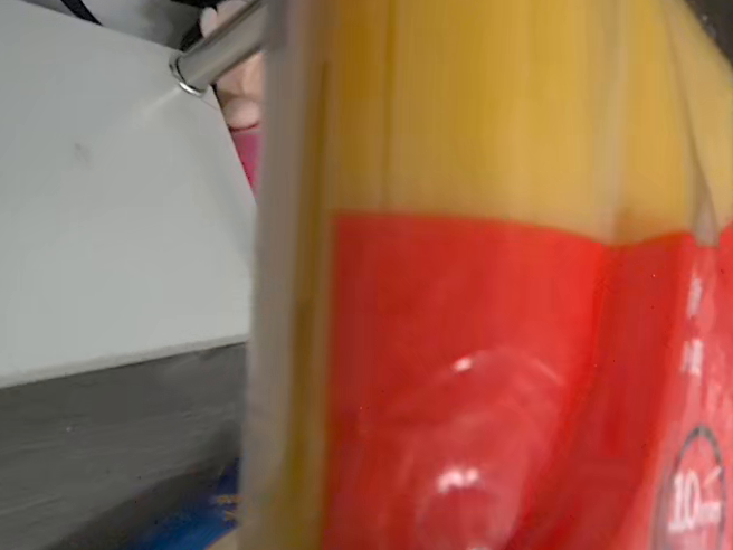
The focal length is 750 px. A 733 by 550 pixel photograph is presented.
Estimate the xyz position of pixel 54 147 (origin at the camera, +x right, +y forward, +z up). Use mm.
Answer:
(-156, 442, 65)

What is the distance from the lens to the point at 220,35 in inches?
20.95

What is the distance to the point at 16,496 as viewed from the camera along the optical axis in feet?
1.38

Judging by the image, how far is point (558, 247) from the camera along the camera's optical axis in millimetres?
73

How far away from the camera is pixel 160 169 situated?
50.0 centimetres

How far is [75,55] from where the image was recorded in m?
0.48

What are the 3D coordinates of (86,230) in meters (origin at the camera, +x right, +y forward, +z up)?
(-0.138, 0.437, 0.023)

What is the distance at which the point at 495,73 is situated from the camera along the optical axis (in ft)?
0.23

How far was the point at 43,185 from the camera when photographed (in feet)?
1.40

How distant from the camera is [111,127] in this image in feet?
1.58

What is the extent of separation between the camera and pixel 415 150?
7.0cm

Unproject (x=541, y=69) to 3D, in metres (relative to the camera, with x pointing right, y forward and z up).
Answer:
(0.018, 0.073, 0.019)
